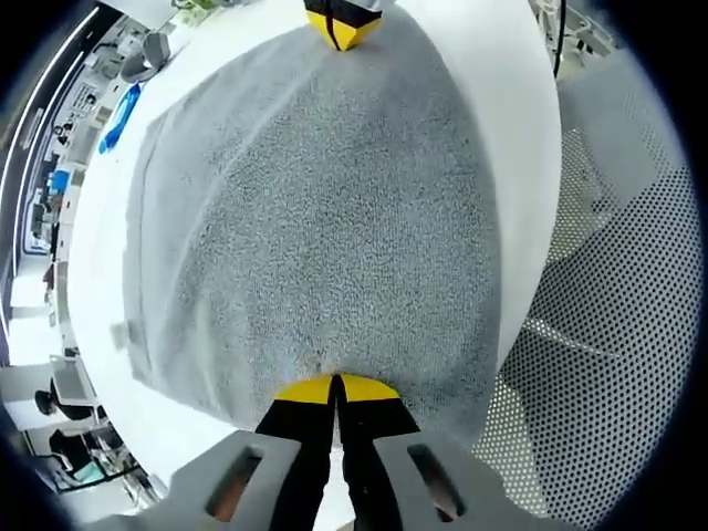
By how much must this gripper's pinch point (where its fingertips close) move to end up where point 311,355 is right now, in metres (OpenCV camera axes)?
(-0.017, -0.002, 0.001)

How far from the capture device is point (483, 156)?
0.339ft

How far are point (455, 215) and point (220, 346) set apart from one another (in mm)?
170

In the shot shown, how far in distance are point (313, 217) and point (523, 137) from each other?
143 millimetres

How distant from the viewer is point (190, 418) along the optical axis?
0.158 m

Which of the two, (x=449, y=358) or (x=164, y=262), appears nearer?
(x=449, y=358)

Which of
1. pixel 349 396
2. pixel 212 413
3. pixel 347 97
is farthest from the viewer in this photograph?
pixel 212 413

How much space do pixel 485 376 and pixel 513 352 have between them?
21 millimetres

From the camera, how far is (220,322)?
0.142 meters

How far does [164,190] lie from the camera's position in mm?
170

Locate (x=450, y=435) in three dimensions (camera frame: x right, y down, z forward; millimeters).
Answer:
(63, 99, 103)

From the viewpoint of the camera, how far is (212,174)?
149 mm

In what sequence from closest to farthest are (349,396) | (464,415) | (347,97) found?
1. (349,396)
2. (464,415)
3. (347,97)

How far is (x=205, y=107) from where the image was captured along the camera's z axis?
163 millimetres

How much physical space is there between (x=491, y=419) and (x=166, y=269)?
267mm

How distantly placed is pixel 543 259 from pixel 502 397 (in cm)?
8.1

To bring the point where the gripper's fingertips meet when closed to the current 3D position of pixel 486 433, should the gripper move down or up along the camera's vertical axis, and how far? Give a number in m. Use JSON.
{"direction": "down", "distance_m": 0.048}

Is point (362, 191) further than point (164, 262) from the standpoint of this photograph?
No

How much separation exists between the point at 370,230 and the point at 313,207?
0.114ft

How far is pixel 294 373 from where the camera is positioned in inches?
5.04

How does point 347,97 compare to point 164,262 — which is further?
point 164,262

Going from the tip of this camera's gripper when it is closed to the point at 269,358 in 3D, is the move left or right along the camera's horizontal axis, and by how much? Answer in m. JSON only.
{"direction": "left", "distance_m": 0.044}

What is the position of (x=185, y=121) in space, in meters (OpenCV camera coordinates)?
(-0.175, -0.162, 0.172)

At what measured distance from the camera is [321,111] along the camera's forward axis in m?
0.128

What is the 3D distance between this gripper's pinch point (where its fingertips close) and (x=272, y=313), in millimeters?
48

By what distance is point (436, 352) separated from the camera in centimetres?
10.9

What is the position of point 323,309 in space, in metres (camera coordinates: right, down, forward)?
(-0.012, 0.021, 0.124)
